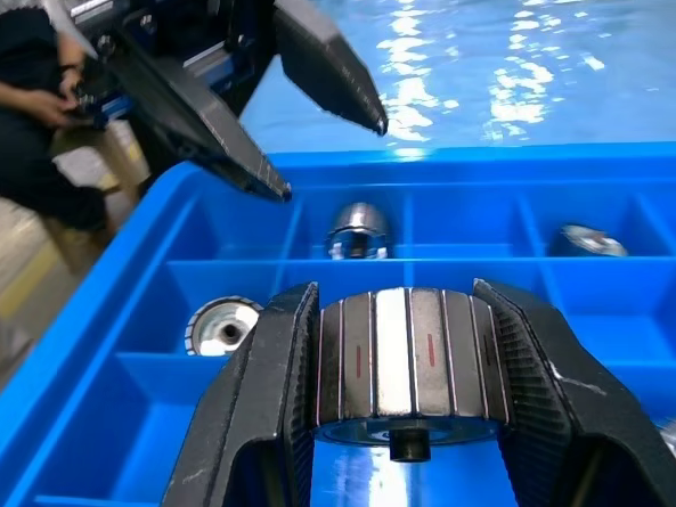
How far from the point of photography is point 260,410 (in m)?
0.06

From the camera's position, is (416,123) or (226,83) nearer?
(226,83)

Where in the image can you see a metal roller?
(405, 366)

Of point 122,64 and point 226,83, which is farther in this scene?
point 226,83

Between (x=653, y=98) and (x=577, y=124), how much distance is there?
0.08 m

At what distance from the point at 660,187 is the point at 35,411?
257mm

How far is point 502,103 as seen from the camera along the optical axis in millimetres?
366

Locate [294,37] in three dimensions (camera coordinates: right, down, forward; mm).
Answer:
(-14, -72, 148)

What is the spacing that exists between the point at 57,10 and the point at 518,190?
189 millimetres

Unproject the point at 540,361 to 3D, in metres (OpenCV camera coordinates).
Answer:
(0.031, 0.017, 0.068)

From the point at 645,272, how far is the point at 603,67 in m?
0.31

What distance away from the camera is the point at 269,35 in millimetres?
162

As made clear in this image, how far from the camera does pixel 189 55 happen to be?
0.15 m

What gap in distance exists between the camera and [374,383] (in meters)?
0.07

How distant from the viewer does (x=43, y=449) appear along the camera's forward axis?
0.13 m

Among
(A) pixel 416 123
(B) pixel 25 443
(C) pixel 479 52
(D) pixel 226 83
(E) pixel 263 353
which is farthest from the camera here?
(C) pixel 479 52

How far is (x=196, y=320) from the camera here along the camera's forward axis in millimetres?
180

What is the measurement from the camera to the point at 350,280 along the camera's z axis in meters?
0.19

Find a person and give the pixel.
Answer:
(25, 123)
